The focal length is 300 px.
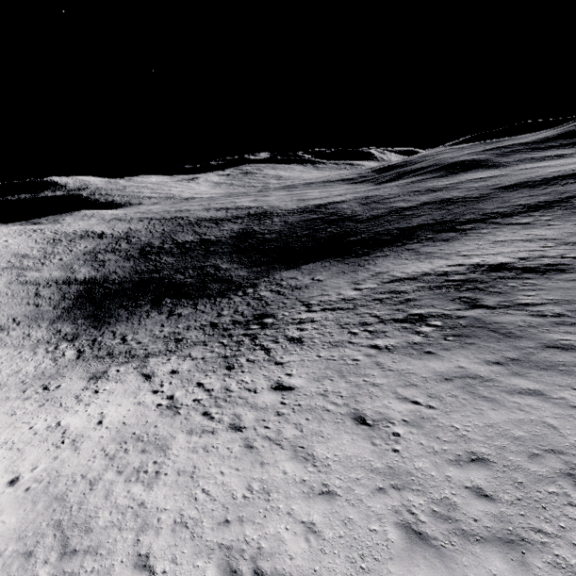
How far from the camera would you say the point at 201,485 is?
944cm

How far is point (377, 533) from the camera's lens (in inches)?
264

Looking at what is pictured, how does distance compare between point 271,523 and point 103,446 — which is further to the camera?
point 103,446

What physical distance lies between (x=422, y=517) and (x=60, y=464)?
1380 cm

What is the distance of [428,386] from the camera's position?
11.7 m

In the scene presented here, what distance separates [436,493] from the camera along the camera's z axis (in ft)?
24.1

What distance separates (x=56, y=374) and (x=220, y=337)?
15.6m

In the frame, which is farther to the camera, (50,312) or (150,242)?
(150,242)

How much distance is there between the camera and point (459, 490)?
23.9 feet

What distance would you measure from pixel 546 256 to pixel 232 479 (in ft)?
83.7

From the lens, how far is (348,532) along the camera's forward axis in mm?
6880

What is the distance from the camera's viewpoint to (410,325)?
57.9 ft

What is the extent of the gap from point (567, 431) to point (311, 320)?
16463 millimetres

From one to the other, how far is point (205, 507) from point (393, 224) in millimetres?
44889

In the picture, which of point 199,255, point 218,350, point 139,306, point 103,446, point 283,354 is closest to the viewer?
point 103,446

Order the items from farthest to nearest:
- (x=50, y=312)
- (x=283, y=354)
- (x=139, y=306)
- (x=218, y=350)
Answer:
(x=50, y=312) > (x=139, y=306) > (x=218, y=350) > (x=283, y=354)

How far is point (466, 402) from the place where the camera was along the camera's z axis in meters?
10.3

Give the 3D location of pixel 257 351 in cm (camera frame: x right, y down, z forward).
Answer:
(-206, 435, 2060)

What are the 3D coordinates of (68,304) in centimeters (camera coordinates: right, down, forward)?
(-3486, 275, 4822)

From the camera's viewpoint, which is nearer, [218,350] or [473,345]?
[473,345]

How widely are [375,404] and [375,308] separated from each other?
11.3 m

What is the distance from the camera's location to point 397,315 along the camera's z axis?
19632mm

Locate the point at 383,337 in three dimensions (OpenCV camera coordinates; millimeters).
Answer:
(5449, 2826, 17166)
